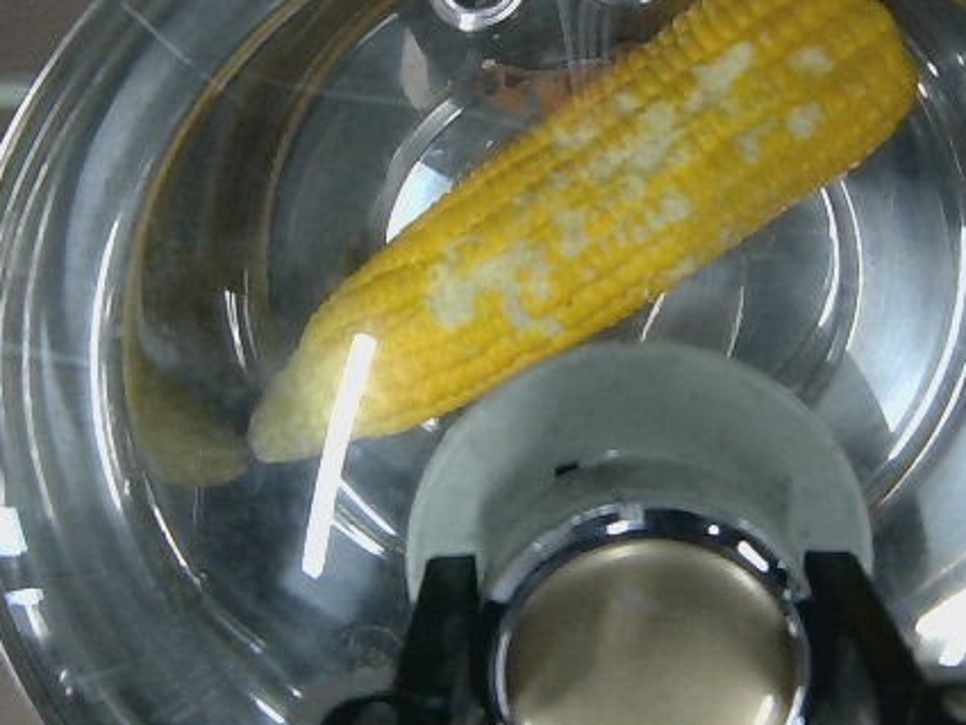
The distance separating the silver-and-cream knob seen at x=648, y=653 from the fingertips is 2.2 cm.
